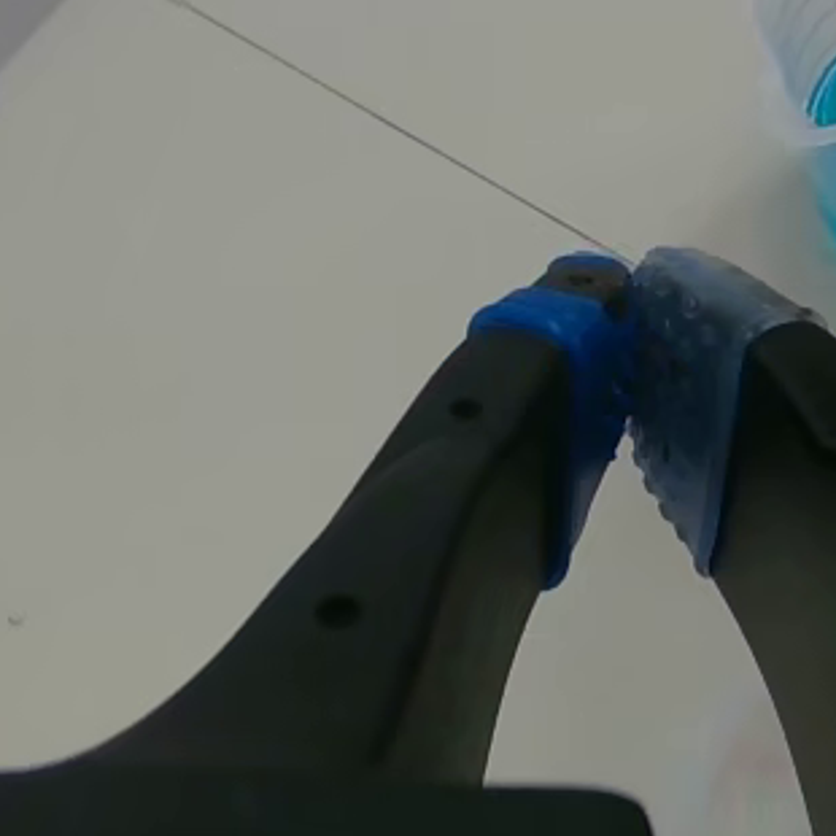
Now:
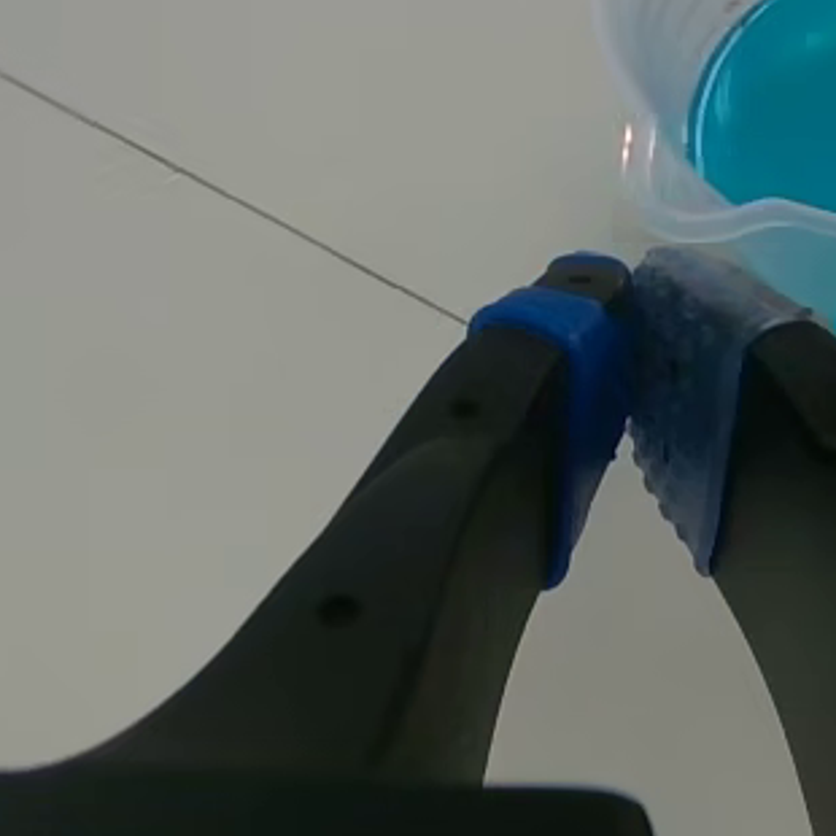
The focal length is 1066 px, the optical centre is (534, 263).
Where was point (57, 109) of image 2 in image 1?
[317, 83]
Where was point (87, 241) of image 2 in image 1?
[332, 179]
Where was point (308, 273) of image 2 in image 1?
[502, 212]
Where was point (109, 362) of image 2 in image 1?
[342, 267]
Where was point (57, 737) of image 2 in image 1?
[279, 531]
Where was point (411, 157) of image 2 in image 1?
[589, 134]
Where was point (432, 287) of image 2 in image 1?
[597, 227]
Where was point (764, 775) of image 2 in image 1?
hidden
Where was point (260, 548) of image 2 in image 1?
hidden
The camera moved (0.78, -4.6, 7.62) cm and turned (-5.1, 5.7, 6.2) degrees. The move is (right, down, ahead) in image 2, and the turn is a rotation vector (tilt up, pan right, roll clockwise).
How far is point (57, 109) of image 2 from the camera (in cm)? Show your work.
In image 1: (317, 83)
Lens distortion: small
With the camera's turn undone = (317, 83) rotated by (5.1, -5.7, -6.2) degrees = (174, 9)
Shift in x = 174 - 57 = 117 px
Pixels from centre = 174 - 534 = -360 px
Depth = (focal length × move right - pixels from centre × move ahead) / shift = (1066 × 0.78 - (-360) × 7.62) / 117 = (831.48 - (-2743.2)) / 117 = 3574.68 / 117 = 30.6 cm
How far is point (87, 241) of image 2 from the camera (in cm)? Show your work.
In image 1: (332, 179)
Lens distortion: small
With the camera's turn undone = (332, 179) rotated by (5.1, -5.7, -6.2) degrees = (204, 108)
Shift in y = 108 - 241 = -133 px
Pixels from centre = 108 - 263 = -155 px
Depth = (focal length × move down - pixels from centre × move ahead) / shift = (1066 × (-4.6) - (-155) × 7.62) / (-133) = (-4903.6 - (-1181.1)) / (-133) = -3722.5 / (-133) = 28.0 cm
